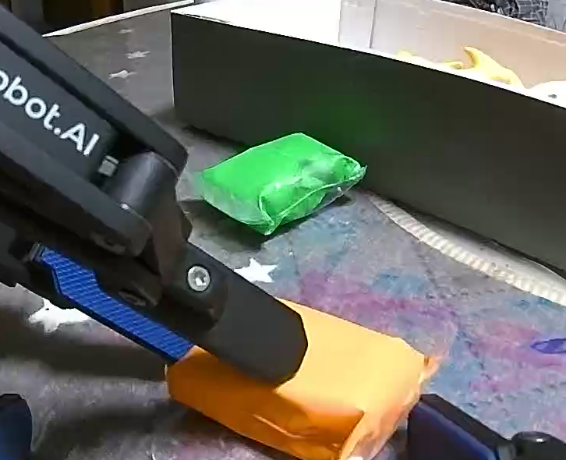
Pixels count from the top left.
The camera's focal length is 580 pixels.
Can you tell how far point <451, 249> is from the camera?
Approximately 24.2 cm.
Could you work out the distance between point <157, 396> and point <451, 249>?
Approximately 14.0 cm.
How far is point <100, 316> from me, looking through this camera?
Approximately 15.5 cm.
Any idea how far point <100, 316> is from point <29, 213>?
Approximately 7.1 cm.
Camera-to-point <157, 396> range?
Approximately 16.6 cm.
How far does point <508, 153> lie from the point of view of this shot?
Approximately 22.6 cm.
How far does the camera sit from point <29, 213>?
Approximately 8.9 cm.
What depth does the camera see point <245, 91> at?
Approximately 30.4 cm.
